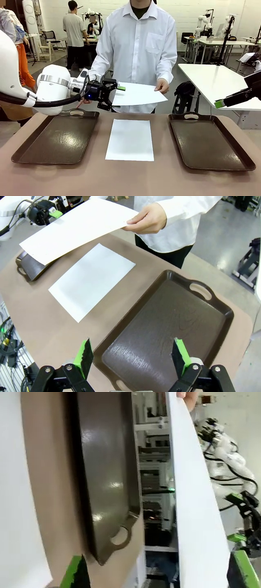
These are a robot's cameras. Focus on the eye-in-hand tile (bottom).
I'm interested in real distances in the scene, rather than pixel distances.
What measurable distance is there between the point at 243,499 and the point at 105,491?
312mm

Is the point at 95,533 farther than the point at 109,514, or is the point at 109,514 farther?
the point at 109,514

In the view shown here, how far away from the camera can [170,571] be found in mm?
2645

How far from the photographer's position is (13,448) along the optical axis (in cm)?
31.8

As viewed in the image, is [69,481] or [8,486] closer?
[8,486]

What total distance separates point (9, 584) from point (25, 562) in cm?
4.3

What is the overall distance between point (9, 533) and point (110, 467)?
33.7 cm

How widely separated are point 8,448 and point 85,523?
23.8cm

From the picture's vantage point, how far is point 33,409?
35.1cm

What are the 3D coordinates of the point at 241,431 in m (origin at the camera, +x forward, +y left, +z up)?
(4.529, -2.118, 1.123)

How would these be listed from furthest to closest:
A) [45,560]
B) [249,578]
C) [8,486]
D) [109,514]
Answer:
1. [109,514]
2. [45,560]
3. [8,486]
4. [249,578]

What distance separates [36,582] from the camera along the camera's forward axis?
1.184ft

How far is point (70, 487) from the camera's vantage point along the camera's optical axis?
0.459 m

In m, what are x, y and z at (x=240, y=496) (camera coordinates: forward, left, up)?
(0.534, -0.242, -0.017)

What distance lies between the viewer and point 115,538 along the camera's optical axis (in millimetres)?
616

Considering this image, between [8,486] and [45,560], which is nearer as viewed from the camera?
[8,486]

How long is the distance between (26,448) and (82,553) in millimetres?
243

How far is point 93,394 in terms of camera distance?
1.689 feet

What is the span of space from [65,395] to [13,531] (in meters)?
0.250

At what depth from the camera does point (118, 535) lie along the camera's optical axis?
63.1cm

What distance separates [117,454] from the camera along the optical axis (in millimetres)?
653

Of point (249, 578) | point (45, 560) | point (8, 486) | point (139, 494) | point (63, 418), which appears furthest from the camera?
point (139, 494)

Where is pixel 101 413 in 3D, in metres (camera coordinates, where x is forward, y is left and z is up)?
(0.558, 0.065, 0.169)
